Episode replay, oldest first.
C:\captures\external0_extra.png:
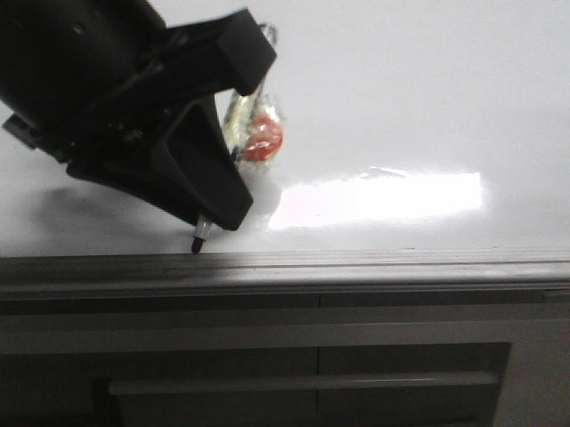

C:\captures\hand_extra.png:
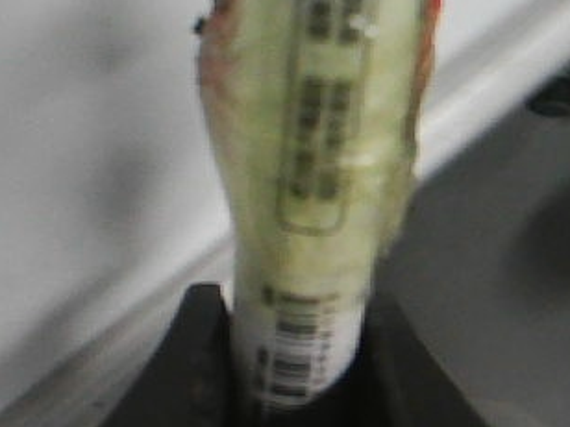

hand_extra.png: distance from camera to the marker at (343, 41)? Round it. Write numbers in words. seven centimetres
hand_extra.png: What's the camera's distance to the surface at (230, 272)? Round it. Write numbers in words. sixteen centimetres
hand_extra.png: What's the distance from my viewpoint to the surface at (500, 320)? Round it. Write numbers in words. one hundred fifteen centimetres
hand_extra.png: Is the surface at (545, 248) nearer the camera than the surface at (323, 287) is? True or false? false
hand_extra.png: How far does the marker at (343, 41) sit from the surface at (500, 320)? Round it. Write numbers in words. one hundred twelve centimetres
